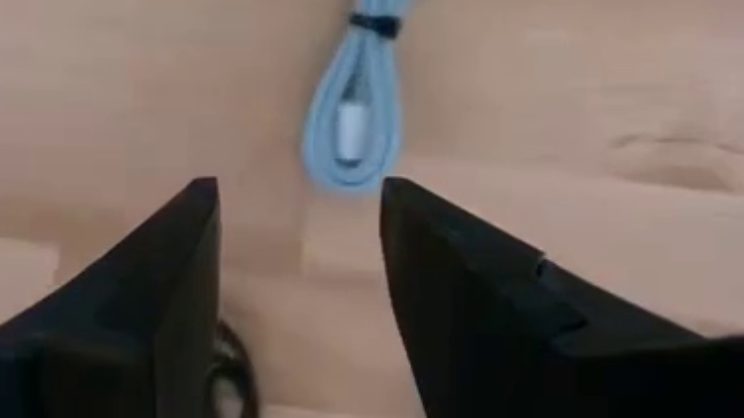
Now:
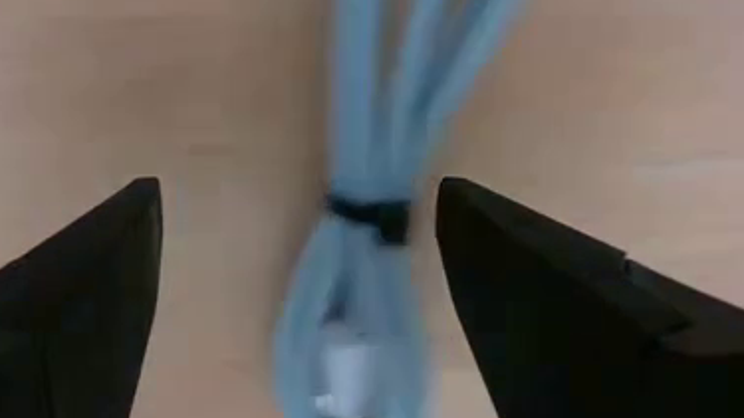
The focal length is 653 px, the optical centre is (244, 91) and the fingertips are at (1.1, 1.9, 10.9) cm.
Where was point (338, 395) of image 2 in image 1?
[345, 141]
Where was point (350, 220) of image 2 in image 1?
[363, 28]
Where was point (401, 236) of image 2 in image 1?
[393, 35]
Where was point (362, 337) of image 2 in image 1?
[361, 98]
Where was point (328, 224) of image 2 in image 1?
[350, 33]
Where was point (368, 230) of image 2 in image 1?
[373, 34]
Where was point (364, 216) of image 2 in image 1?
[371, 26]
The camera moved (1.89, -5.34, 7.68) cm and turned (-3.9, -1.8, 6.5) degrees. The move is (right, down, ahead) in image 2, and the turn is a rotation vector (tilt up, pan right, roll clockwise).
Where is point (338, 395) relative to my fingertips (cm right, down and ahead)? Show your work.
Match in image 1: (345, 141)
Lens distortion: small
With the camera's turn undone = (345, 141) rotated by (3.9, 1.8, -6.5) degrees = (368, 84)
Shift in y = 84 - 395 = -311 px
Pixels from centre = 84 - 91 = -7 px
Depth = (focal length * move down - pixels from centre * move ahead) / shift = (653 * (-5.34) - (-7) * 7.68) / (-311) = (-3487.02 - (-53.76)) / (-311) = -3433.26 / (-311) = 11.0 cm
Right of the camera = (x - centre x) * depth / focal length = (338 - 244) * 11.0 / 653 = 1.6 cm
Down from the camera = (y - centre y) * depth / focal length = (395 - 91) * 11.0 / 653 = 5.1 cm
From the fingertips = (right, down, depth) - fingertips = (1.6, 5.1, 11.0) - (1.1, 1.9, 10.9) = (0.5, 3.2, 0.1) cm
Between the fingers? no
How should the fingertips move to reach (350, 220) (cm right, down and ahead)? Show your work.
Match in image 1: (363, 28)
Lens distortion: small
With the camera's turn undone = (363, 28) rotated by (3.9, 1.8, -6.5) degrees = (375, -32)
Shift in y = -32 - 220 = -252 px
Pixels from centre = -32 - 91 = -123 px
Depth = (focal length * move down - pixels from centre * move ahead) / shift = (653 * (-5.34) - (-123) * 7.68) / (-252) = (-3487.02 - (-944.64)) / (-252) = -2542.38 / (-252) = 10.1 cm
Right of the camera = (x - centre x) * depth / focal length = (350 - 244) * 10.1 / 653 = 1.6 cm
Down from the camera = (y - centre y) * depth / focal length = (220 - 91) * 10.1 / 653 = 2.0 cm
From the fingertips = (right, down, depth) - fingertips = (1.6, 2.0, 10.1) - (1.1, 1.9, 10.9) = (0.5, 0.1, -0.8) cm
Between the fingers? yes
